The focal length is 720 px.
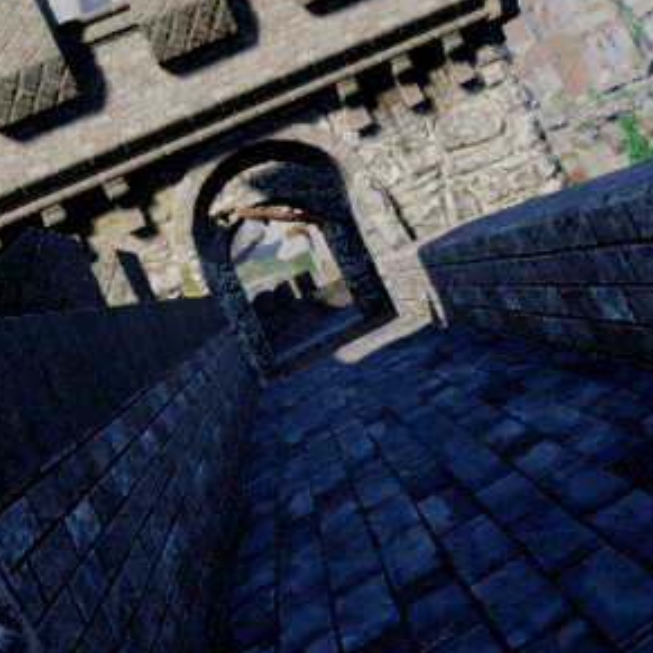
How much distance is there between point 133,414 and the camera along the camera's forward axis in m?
3.97

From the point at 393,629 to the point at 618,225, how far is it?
2.13m

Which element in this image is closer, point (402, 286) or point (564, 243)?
point (564, 243)

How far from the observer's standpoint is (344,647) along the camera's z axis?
3055mm

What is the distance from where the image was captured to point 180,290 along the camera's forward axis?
38.4 ft

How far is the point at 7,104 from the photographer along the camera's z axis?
34.6 ft

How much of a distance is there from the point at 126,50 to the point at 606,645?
10913 mm

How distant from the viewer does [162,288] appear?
1170cm

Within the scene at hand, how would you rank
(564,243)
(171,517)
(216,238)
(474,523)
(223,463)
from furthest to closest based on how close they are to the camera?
(216,238)
(223,463)
(564,243)
(171,517)
(474,523)

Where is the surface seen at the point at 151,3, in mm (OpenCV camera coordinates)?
(-2668, -4938, 10428)

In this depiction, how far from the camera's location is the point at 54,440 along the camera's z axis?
2.77 meters

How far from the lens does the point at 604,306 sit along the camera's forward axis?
167 inches

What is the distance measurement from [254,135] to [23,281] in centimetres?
629

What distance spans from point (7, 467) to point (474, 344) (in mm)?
5395

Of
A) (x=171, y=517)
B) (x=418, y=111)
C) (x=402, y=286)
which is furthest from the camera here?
(x=418, y=111)

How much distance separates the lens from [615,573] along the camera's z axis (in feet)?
8.30

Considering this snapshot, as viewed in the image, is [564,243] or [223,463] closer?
[564,243]

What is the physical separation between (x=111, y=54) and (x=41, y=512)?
33.1ft

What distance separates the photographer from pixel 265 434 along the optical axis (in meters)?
8.18

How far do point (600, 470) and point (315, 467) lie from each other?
2.85 m

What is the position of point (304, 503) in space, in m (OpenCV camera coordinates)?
(-0.13, 1.11, 5.08)

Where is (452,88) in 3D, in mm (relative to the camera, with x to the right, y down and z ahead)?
(2184, -4146, 11797)

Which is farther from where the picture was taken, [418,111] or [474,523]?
[418,111]
